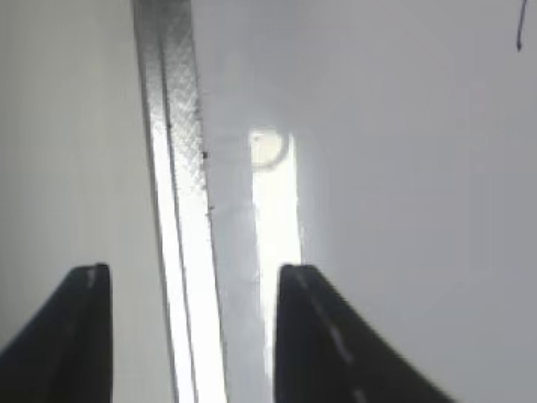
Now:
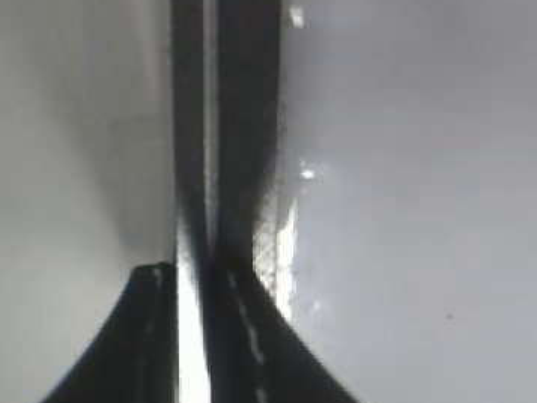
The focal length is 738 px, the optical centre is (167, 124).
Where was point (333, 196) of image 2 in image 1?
[230, 55]
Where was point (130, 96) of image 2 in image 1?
[126, 10]
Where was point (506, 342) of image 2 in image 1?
[333, 135]
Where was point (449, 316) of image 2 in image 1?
[299, 121]
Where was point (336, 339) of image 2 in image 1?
[242, 138]
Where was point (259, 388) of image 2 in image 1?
on the gripper
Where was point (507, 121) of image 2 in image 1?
[308, 10]
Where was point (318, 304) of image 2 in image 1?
[230, 117]
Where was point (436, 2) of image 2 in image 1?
out of view
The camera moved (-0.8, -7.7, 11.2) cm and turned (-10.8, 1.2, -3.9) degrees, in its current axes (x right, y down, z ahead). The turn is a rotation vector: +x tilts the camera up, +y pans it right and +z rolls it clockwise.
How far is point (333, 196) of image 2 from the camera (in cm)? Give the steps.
Same point in image 1: (230, 55)
Lens distortion: small
Corrected for the turn = (230, 55) rotated by (10.8, -1.2, 3.9) degrees = (226, -85)
Parallax in y = -85 - 196 = -281 px
Pixels from centre = -85 - 124 = -209 px
Depth = (focal length * move down - pixels from centre * move ahead) / parallax = (738 * (-7.7) - (-209) * 11.2) / (-281) = (-5682.6 - (-2340.8)) / (-281) = -3341.8 / (-281) = 11.9 cm
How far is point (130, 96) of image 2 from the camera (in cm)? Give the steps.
Same point in image 1: (126, 10)
Lens distortion: small
Corrected for the turn = (126, 10) rotated by (10.8, -1.2, 3.9) degrees = (121, -142)
Parallax in y = -142 - 96 = -238 px
Pixels from centre = -142 - 124 = -266 px
Depth = (focal length * move down - pixels from centre * move ahead) / parallax = (738 * (-7.7) - (-266) * 11.2) / (-238) = (-5682.6 - (-2979.2)) / (-238) = -2703.4 / (-238) = 11.4 cm
